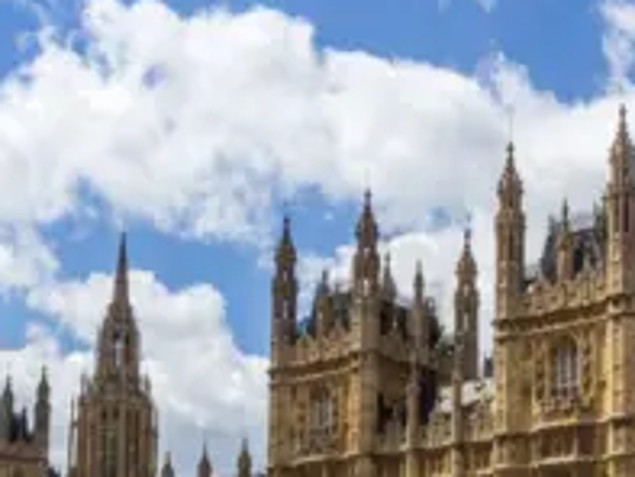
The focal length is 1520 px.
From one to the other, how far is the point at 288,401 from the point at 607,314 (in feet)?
63.6

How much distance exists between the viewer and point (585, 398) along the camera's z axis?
205ft

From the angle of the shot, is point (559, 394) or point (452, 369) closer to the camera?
point (559, 394)

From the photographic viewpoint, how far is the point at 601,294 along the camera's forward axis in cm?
6248

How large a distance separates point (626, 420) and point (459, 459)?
9.13 metres

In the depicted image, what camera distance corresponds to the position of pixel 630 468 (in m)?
59.5

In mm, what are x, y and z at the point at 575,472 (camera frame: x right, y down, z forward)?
(10534, 9577, 61898)

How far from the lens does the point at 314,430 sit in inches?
2909

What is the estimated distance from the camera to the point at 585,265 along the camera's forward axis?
65204 mm

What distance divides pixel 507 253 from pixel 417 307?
27.2 ft

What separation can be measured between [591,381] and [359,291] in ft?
47.5

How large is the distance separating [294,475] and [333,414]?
362 centimetres

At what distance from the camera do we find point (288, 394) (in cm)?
7537

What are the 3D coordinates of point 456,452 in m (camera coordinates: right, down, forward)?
(6.10, 9.46, 66.67)

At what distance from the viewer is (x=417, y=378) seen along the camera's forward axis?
233 feet

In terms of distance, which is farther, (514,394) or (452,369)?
(452,369)

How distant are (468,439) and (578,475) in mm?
6332

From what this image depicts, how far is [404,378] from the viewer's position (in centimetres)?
7351

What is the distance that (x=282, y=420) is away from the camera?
75.3m

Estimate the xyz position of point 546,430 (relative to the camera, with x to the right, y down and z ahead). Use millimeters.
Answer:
(9557, 8041, 63322)
